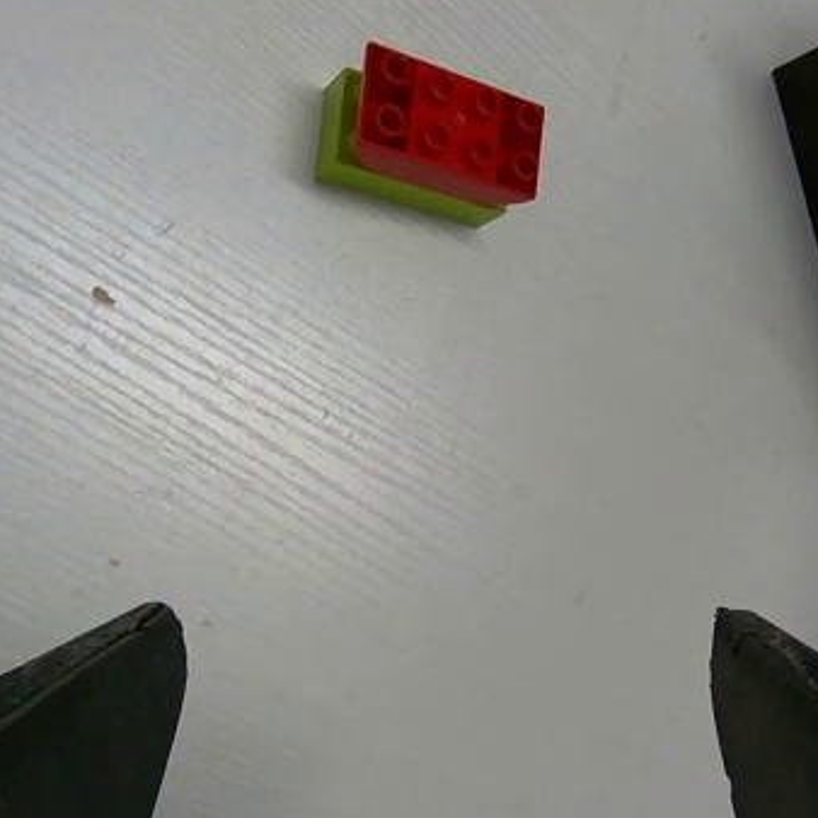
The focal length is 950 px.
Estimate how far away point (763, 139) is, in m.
0.41
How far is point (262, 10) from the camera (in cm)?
30.5
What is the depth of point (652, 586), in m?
0.39
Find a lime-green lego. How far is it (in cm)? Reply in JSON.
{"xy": [342, 95], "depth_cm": 29.7}
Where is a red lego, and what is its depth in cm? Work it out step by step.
Location: (439, 131)
Edges: (360, 102), (537, 161)
Apparent size = sqrt((537 - 360)**2 + (161 - 102)**2) = 187 px
Physical size ~ 6.0 cm
Depth = focal length * physical size / apparent size = 950 * 6.0 / 187 = 30.5 cm
